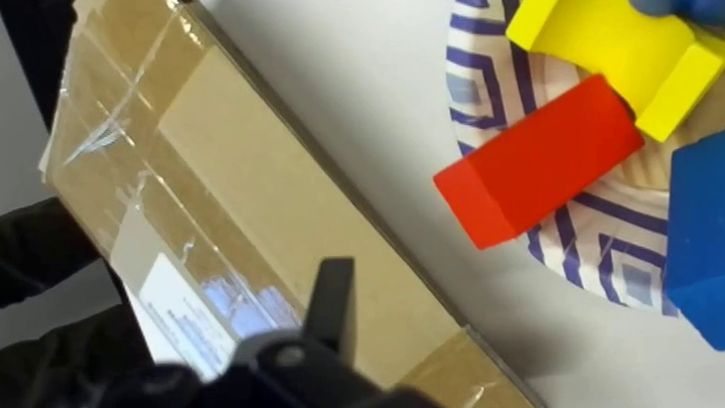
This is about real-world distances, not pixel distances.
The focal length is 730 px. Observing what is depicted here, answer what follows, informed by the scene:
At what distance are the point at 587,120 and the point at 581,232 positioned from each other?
4.2 centimetres

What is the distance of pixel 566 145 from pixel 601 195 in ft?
0.128

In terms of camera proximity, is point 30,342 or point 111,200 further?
point 30,342

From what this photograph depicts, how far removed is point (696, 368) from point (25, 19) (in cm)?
175.7

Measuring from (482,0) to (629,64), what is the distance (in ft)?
0.164

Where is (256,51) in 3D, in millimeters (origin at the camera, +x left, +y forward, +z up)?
(49, 343, 71)

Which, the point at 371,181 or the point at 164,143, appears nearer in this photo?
the point at 164,143

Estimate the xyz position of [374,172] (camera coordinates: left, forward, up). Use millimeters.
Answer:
(-6, 324, 14)

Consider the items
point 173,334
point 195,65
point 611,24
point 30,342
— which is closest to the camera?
point 611,24

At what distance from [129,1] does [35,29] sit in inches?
63.19

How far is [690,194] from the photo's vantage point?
205 millimetres

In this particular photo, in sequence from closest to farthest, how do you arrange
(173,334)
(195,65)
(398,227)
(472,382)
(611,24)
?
(611,24)
(472,382)
(195,65)
(398,227)
(173,334)

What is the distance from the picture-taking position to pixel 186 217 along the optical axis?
0.311m

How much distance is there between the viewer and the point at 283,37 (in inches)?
13.05

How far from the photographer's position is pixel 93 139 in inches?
13.08

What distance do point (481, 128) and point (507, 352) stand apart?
0.114 m

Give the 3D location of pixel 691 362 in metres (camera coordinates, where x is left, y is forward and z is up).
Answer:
(-0.123, 0.265, -0.060)

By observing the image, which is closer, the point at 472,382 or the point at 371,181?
the point at 472,382

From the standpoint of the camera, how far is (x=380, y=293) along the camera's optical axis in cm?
26.3

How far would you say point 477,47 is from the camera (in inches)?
9.35

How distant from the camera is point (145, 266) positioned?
35.2 cm

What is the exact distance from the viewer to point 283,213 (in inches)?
10.84

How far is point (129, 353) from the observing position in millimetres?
1263
